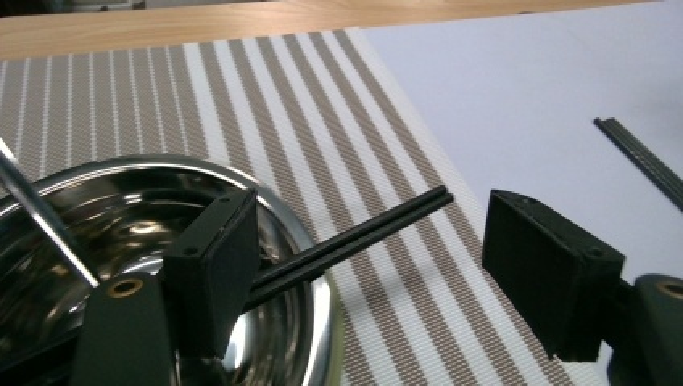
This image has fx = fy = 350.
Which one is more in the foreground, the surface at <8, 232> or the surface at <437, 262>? The surface at <8, 232>
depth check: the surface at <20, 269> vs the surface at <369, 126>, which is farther The surface at <369, 126>
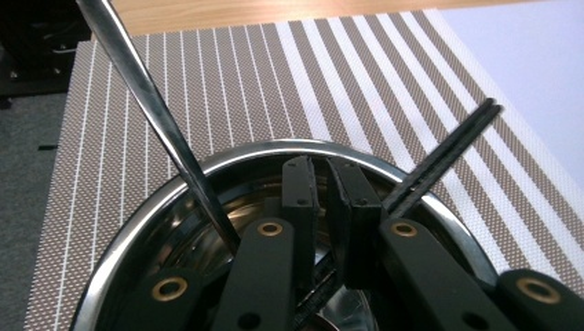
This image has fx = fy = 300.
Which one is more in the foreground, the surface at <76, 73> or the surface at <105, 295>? The surface at <105, 295>
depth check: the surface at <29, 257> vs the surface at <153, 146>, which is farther The surface at <29, 257>
